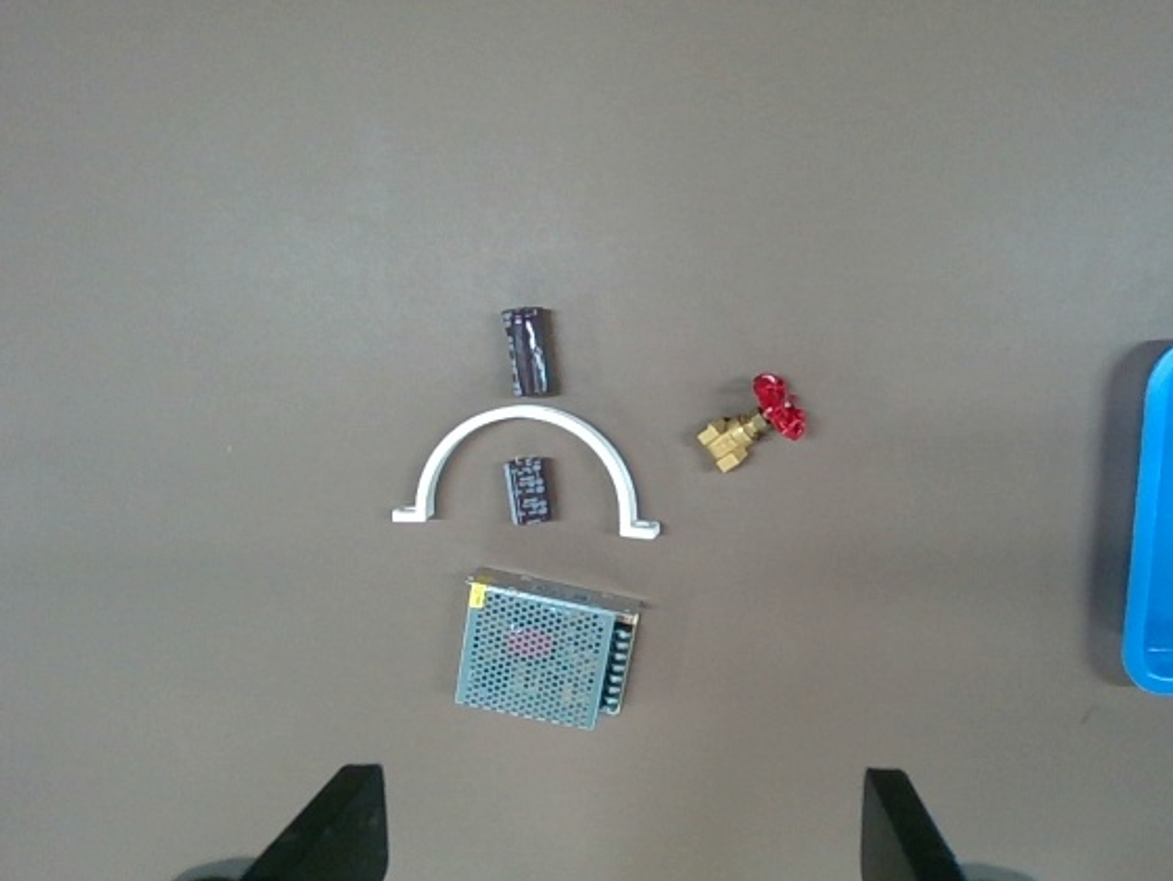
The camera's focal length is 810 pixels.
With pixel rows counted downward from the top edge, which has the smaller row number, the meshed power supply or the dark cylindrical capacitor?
the dark cylindrical capacitor
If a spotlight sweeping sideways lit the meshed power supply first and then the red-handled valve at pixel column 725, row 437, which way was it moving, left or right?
right
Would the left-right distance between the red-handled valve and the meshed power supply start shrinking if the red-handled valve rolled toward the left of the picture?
yes
